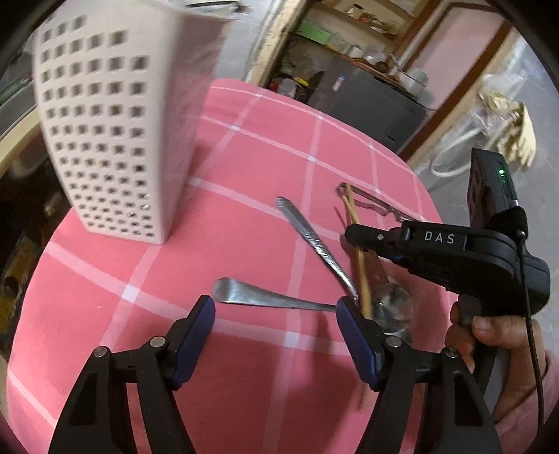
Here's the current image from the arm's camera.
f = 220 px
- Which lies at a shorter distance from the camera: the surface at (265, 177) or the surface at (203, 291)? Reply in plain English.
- The surface at (203, 291) is in front.
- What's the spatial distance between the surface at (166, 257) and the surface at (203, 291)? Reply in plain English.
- Estimated: 34 mm.
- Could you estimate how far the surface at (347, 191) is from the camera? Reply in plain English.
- Estimated at 238 mm.
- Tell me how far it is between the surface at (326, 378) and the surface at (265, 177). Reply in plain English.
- Around 181 mm.
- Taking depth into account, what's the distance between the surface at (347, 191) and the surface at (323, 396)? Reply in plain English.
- 210 mm or so.
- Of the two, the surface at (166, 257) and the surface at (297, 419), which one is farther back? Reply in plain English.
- the surface at (166, 257)
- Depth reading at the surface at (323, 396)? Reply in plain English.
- It's 112 mm away.
